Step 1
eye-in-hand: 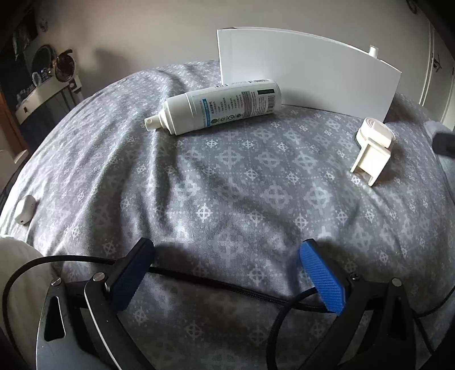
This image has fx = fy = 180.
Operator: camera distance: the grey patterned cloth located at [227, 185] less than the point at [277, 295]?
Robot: nope
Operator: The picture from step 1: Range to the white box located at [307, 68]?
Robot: ~15.9 cm
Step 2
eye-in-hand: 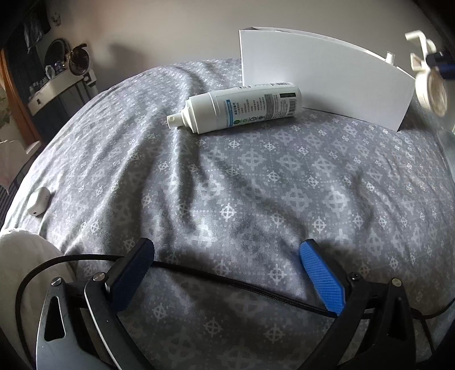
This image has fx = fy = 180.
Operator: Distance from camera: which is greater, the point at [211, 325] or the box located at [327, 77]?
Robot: the box located at [327, 77]
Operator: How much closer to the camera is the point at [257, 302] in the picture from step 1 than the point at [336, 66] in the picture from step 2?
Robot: 5.2 cm
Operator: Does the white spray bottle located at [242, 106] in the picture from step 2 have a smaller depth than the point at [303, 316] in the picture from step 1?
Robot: nope
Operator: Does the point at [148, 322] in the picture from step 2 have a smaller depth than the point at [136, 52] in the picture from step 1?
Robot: yep
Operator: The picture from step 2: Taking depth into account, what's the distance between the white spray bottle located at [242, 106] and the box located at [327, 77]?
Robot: ~12.0 cm
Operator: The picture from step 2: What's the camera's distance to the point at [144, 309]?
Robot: ~9.4 cm
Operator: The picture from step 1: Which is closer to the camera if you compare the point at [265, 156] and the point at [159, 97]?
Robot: the point at [265, 156]
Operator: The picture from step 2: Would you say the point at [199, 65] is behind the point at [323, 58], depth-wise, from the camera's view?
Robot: yep
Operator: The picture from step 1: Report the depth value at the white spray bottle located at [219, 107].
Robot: ~16.1 cm
